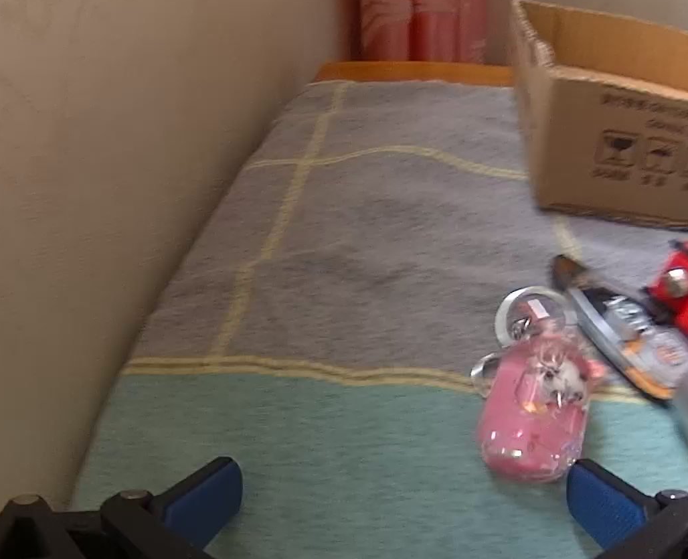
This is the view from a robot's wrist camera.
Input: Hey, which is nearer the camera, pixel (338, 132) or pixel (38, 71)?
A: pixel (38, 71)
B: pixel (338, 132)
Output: A
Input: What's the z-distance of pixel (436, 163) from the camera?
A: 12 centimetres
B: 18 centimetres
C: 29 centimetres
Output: C
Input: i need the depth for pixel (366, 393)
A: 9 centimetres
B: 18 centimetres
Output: B
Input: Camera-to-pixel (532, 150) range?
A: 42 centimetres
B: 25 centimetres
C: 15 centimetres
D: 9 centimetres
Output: B
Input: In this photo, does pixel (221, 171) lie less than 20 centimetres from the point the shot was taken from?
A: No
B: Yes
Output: A
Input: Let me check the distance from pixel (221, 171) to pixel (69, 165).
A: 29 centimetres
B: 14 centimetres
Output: B
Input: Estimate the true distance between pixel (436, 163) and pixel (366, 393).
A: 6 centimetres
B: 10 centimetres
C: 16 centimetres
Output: C
